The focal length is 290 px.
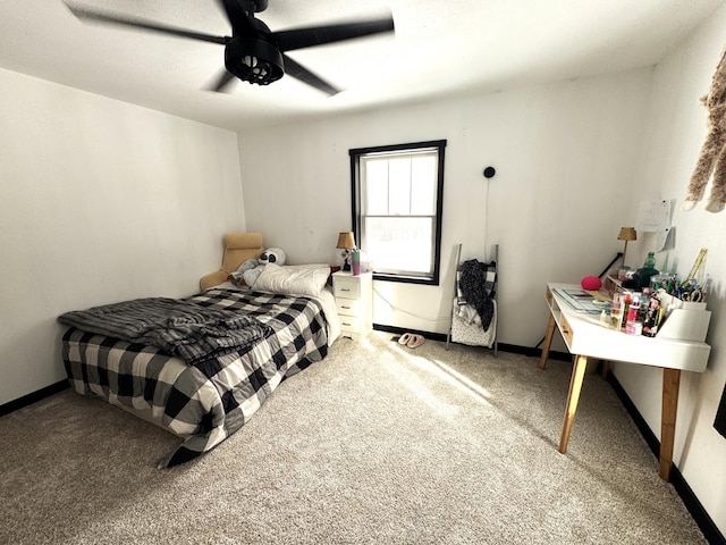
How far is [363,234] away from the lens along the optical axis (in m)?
3.25

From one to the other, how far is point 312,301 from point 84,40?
2.25 meters

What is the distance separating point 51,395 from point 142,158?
83.1 inches

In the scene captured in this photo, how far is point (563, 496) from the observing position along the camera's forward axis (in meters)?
1.38

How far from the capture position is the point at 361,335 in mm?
3043

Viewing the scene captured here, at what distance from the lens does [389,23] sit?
116 centimetres

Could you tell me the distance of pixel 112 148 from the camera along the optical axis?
2.49 m

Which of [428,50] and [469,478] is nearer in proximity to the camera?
[469,478]

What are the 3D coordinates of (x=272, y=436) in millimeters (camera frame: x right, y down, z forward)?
(-561, 1020, 1781)

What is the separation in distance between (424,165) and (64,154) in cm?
301

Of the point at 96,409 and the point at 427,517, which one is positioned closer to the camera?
the point at 427,517

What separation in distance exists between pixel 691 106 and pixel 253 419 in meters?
3.23

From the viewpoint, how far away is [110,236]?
2.52m

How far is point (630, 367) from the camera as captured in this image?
6.46ft

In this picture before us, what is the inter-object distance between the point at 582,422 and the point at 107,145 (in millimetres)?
4189

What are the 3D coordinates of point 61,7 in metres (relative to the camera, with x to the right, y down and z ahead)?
(-1.41, -1.24, 1.34)

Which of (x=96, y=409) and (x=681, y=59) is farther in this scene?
(x=96, y=409)

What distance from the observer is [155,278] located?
289 cm

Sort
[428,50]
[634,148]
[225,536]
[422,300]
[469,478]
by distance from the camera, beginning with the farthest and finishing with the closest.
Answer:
1. [422,300]
2. [634,148]
3. [428,50]
4. [469,478]
5. [225,536]

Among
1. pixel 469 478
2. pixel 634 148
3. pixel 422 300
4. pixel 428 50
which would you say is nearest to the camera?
pixel 469 478

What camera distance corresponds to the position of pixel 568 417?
1562 millimetres

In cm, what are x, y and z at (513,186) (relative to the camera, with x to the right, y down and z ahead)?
(132, -75, 252)

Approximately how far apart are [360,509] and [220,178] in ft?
11.5
